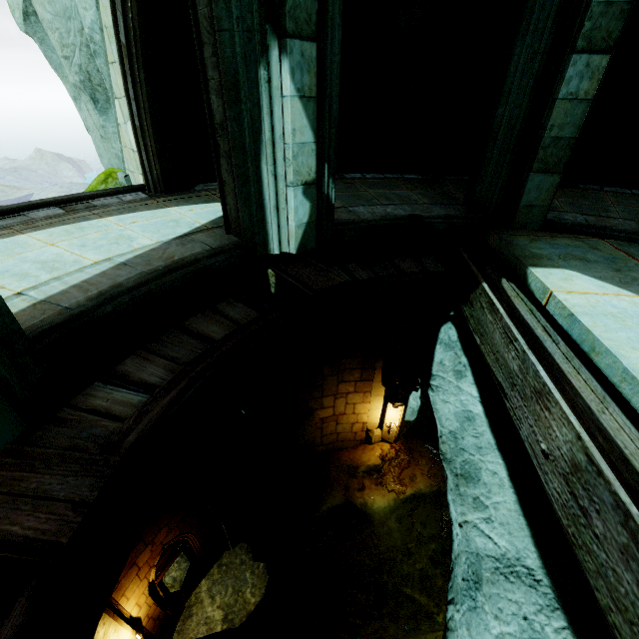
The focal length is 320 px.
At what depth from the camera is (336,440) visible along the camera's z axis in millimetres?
11797

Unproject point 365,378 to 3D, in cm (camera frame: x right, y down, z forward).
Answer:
(146, 187, 1007)

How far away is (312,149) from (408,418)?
11323 millimetres

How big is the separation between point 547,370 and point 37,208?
6906 mm

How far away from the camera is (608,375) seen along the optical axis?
2371 mm

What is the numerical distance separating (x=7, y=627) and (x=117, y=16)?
6.23 metres

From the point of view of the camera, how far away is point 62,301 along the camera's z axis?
8.98ft

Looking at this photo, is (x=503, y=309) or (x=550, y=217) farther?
(x=550, y=217)

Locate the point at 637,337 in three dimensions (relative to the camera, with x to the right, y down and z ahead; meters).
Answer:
(2.49, 0.14, 2.50)

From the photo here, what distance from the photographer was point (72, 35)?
5836 millimetres

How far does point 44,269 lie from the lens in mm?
3240

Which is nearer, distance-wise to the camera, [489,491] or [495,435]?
[489,491]

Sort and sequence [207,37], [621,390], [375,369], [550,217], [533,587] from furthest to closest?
[375,369] → [550,217] → [207,37] → [533,587] → [621,390]

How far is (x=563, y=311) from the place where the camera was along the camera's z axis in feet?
9.57

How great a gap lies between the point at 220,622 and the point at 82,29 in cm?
1593

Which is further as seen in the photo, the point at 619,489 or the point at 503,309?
the point at 503,309

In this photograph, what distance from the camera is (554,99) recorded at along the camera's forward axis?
12.2 ft

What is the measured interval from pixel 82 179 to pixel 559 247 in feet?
323

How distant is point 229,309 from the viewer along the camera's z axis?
365 centimetres

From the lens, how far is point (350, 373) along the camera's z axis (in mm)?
9898

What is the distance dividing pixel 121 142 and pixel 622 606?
8568mm

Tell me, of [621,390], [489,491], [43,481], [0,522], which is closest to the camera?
[0,522]

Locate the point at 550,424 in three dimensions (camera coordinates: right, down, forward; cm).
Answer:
(165, 75, 229)
